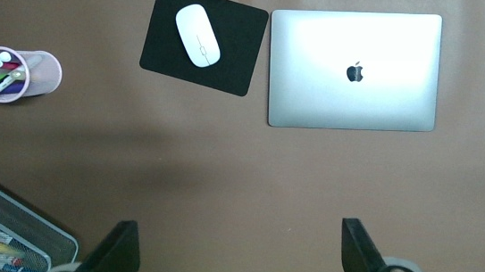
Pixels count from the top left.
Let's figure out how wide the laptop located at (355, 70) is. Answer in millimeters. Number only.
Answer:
209
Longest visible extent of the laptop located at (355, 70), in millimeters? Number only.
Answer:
304
